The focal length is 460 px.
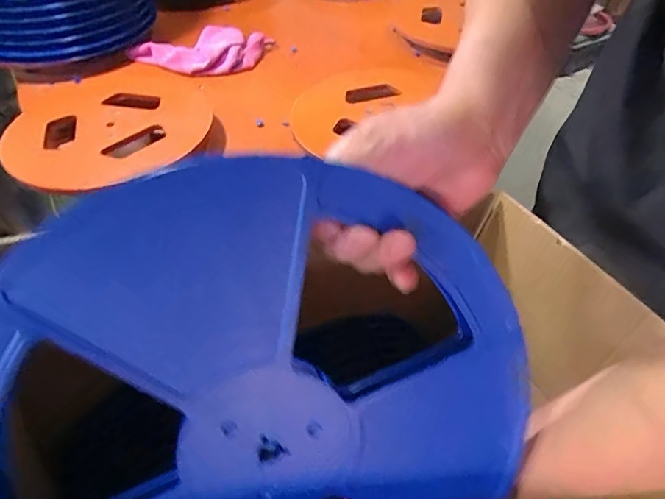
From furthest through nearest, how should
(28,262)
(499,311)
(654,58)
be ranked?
(654,58), (499,311), (28,262)

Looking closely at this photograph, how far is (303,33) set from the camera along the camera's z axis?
44.20 inches

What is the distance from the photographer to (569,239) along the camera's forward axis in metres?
0.521

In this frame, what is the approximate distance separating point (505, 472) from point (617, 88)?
408 millimetres

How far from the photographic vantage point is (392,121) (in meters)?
0.241

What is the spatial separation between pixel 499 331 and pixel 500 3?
0.659 feet

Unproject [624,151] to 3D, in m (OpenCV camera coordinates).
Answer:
(0.308, -0.104, 0.488)

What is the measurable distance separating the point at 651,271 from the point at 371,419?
1.198 feet

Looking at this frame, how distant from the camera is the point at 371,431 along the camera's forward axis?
0.275m

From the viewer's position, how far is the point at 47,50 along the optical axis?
761 millimetres

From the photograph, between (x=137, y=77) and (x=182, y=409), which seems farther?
(x=137, y=77)

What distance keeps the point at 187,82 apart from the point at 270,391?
71.5cm

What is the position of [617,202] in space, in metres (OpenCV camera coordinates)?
(0.304, -0.051, 0.493)

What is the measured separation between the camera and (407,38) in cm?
91.7

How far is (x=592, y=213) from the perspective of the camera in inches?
20.02

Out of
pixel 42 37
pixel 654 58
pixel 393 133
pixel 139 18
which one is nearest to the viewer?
pixel 393 133

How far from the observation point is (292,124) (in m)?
0.673

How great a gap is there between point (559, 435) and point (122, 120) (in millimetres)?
652

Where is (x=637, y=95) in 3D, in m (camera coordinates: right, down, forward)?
(0.313, -0.158, 0.474)

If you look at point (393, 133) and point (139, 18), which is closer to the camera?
point (393, 133)

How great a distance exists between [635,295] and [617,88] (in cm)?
21.6

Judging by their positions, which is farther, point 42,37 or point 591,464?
point 42,37

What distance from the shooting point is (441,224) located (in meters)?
0.254
